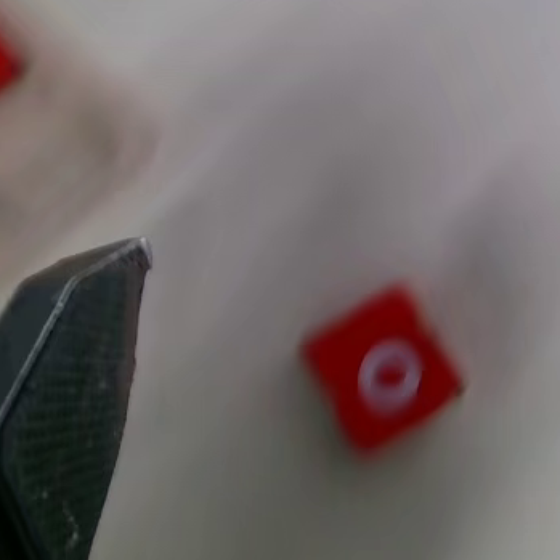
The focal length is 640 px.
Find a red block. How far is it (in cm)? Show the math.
Pixel: (377, 360)
Endpoints: (347, 314), (415, 425)
Span in the image = sqrt((415 - 347)**2 + (425 - 314)**2) = 130 px
Physical span ~ 2.9 cm
Depth = focal length * physical span / span in the image = 640 * 2.9 / 130 = 14.3 cm
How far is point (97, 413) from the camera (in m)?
0.076
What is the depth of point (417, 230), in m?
0.169
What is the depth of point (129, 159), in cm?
17.5
